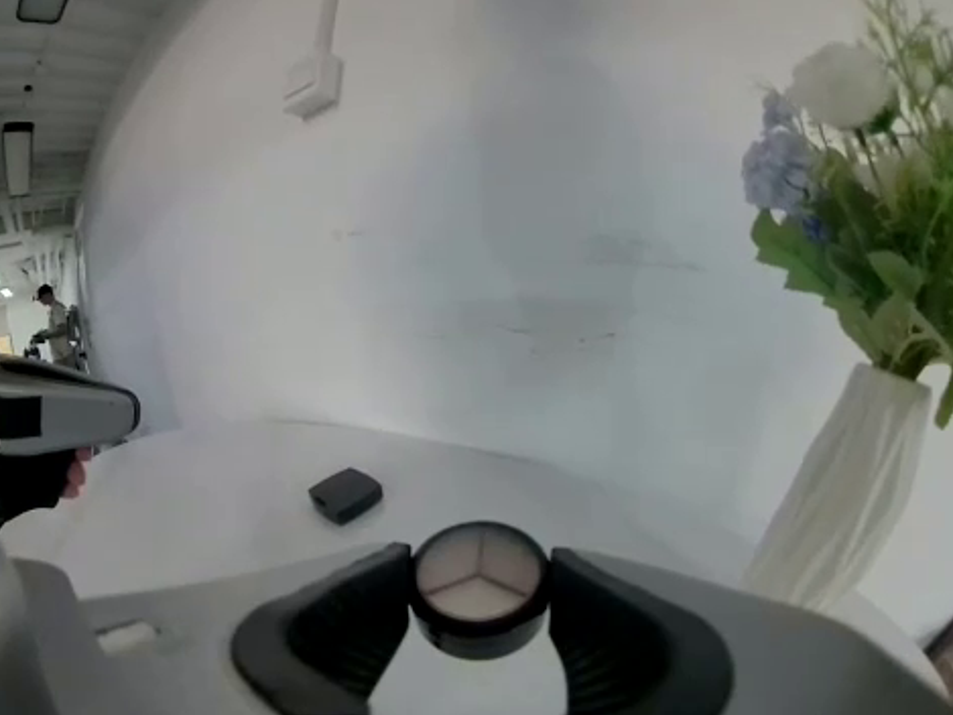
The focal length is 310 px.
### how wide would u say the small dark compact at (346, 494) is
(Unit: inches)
about 3 in

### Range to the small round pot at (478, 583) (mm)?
about 92 mm

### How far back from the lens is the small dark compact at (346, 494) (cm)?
about 31 cm

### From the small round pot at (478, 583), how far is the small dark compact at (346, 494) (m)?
about 0.27 m

